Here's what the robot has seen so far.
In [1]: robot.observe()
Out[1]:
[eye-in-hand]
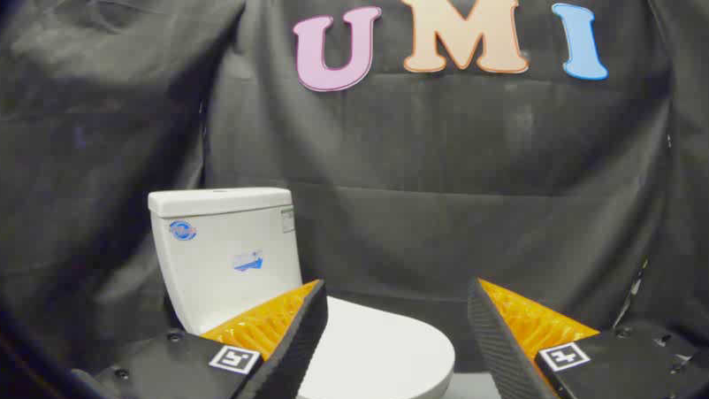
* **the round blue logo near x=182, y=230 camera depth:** 49 cm
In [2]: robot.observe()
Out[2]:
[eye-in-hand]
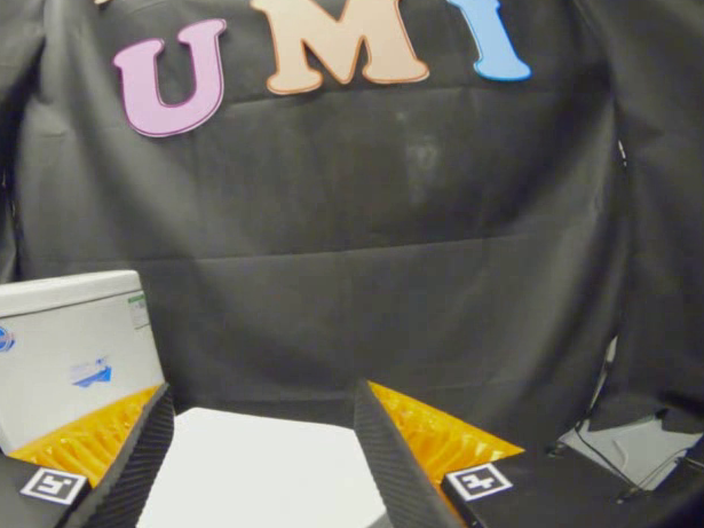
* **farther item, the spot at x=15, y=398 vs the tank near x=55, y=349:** the tank near x=55, y=349
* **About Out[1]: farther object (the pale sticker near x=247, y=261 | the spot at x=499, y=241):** the spot at x=499, y=241
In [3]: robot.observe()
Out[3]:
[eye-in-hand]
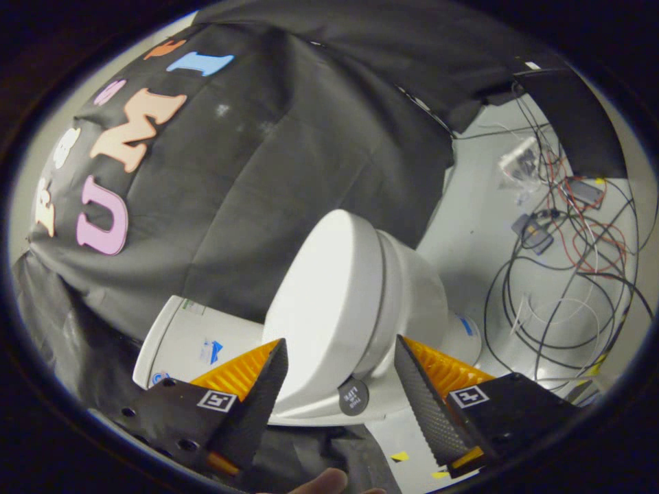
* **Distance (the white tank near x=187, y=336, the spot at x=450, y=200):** 90 cm
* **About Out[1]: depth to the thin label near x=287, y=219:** 70 cm
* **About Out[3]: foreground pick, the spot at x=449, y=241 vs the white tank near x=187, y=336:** the white tank near x=187, y=336
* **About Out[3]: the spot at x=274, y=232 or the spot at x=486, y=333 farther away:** the spot at x=274, y=232
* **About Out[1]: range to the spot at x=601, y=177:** 63 cm
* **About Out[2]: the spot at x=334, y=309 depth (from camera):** 77 cm
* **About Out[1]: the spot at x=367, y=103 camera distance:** 78 cm
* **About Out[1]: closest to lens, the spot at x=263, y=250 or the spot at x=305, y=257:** the spot at x=263, y=250
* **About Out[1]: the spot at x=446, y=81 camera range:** 70 cm
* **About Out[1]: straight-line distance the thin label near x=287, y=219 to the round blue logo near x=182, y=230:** 28 cm
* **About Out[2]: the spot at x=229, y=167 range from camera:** 73 cm
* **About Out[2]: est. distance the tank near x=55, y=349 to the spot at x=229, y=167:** 53 cm
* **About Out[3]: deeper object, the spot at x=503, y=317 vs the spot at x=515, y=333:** the spot at x=503, y=317
